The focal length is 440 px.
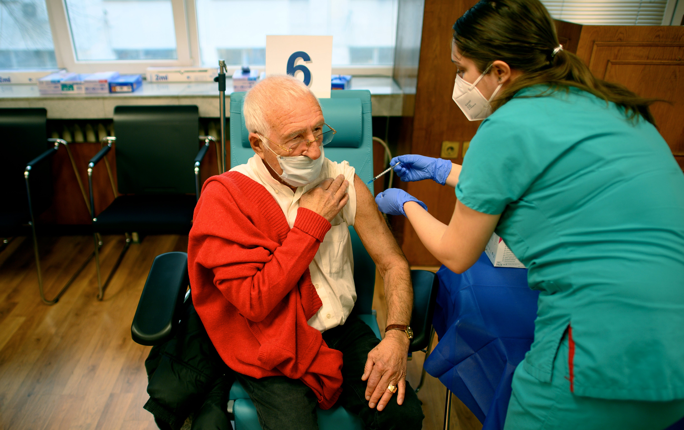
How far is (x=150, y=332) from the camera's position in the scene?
1.18 meters

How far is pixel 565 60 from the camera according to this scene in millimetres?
946

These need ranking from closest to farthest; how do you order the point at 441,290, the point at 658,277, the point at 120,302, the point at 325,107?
1. the point at 658,277
2. the point at 441,290
3. the point at 325,107
4. the point at 120,302

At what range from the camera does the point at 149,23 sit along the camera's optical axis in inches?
115

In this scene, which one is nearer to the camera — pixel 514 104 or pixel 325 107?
pixel 514 104

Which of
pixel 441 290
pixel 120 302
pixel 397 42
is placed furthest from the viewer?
pixel 397 42

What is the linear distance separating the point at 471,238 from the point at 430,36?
1.50 metres

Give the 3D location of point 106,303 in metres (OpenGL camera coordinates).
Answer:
(-1.28, -0.48, -2.38)

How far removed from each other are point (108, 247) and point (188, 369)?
6.62ft

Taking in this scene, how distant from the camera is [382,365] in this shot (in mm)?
1237

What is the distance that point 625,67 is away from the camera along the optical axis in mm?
2047

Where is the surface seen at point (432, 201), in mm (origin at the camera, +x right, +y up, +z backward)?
(525, 79, -2543)

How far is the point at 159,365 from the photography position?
126cm

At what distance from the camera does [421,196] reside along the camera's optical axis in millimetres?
2527

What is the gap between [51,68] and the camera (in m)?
3.00

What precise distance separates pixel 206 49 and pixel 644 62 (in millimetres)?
2589

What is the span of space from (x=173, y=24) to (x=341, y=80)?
1.23 meters

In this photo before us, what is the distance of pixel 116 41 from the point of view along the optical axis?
2973 mm

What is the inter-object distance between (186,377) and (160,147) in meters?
1.63

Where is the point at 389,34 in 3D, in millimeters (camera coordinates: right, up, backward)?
(324, 1230, -2982)

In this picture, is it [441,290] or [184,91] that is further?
[184,91]

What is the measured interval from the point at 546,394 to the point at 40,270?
103 inches

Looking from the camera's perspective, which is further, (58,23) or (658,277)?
(58,23)
